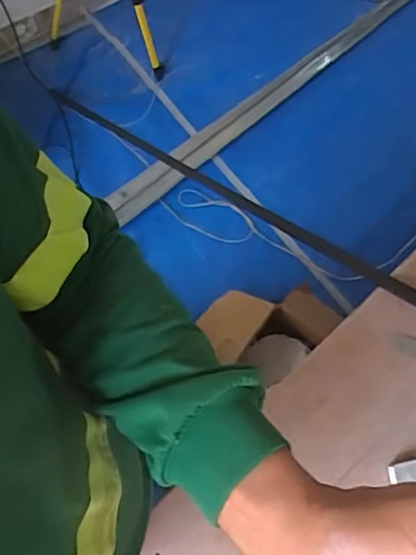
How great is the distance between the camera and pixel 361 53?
5.689 feet

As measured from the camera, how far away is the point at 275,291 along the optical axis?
1631 millimetres

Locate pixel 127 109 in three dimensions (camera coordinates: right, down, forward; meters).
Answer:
(-0.257, -0.535, 1.723)

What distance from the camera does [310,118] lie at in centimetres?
168.8

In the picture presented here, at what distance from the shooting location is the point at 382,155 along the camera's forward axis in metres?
1.670

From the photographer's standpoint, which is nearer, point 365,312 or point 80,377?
point 80,377

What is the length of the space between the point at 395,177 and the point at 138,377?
58.46 inches

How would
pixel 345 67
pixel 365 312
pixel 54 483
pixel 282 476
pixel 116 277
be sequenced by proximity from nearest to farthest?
1. pixel 282 476
2. pixel 54 483
3. pixel 116 277
4. pixel 365 312
5. pixel 345 67

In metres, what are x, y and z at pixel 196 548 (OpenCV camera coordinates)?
(-0.014, 0.320, 0.705)

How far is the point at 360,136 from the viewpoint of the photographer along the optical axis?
166.5 centimetres

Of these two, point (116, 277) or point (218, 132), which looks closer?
point (116, 277)

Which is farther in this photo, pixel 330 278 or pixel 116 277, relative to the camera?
pixel 330 278

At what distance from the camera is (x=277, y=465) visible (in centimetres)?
31.1

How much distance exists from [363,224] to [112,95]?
0.883m

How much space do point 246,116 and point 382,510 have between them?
1.538m

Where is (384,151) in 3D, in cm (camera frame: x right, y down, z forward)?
(54.4, -38.7, 166.9)

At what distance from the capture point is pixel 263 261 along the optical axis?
1.619 m

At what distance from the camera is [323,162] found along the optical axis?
1.657 m

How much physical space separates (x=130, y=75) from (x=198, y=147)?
1.105 feet

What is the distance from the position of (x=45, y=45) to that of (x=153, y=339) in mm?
1679

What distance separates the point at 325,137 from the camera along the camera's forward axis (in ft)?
5.476

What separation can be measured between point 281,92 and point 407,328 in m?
1.126

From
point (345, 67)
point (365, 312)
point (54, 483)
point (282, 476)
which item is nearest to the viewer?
point (282, 476)
